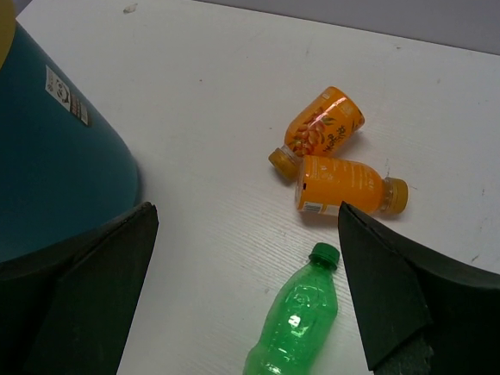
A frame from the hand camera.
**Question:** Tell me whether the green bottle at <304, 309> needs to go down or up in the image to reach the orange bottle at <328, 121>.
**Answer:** up

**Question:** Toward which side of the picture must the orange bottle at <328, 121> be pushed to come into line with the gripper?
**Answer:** left

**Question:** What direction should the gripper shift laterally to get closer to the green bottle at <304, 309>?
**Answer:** right

